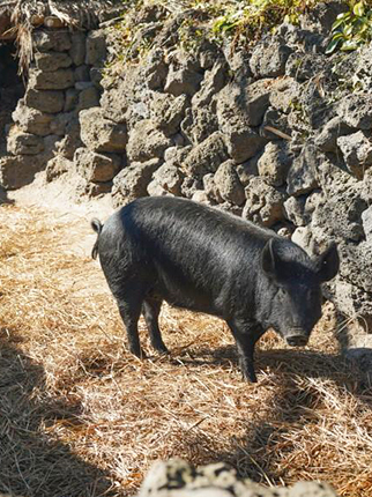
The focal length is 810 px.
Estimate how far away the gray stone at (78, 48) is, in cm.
881.2
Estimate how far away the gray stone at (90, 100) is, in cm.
878.1
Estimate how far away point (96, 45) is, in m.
8.656
